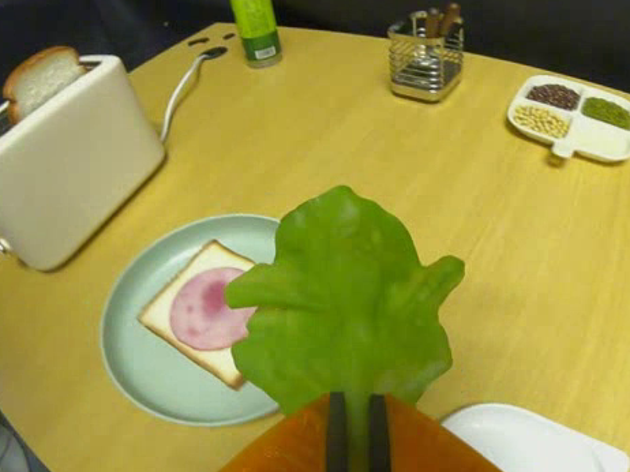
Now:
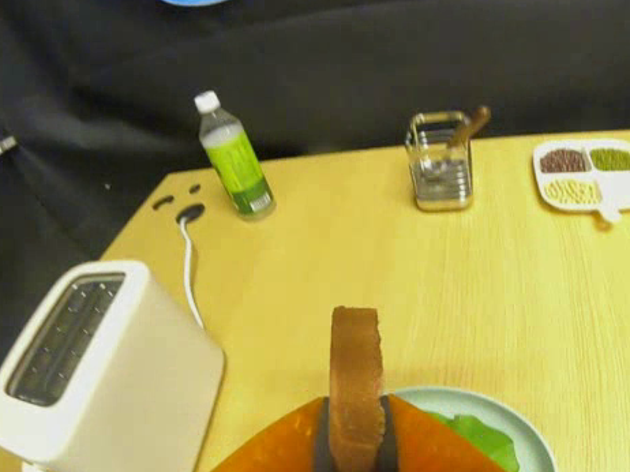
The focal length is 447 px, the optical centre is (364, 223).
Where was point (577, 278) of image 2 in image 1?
[486, 190]
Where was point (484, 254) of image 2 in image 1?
[419, 144]
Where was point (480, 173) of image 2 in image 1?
[468, 81]
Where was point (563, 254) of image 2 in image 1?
[495, 169]
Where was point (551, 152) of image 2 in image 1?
[548, 84]
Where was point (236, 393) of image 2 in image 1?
[160, 186]
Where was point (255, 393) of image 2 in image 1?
[173, 190]
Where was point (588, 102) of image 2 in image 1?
[616, 56]
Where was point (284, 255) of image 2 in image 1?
[259, 102]
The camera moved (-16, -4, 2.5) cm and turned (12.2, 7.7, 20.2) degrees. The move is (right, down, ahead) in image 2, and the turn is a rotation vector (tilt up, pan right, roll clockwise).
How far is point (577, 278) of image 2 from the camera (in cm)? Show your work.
In image 1: (486, 190)
Lens distortion: too large to triangulate
Estimated depth ≈ 42.0 cm
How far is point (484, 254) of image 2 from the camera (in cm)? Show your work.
In image 1: (419, 144)
Lens distortion: too large to triangulate
Estimated depth ≈ 48.7 cm
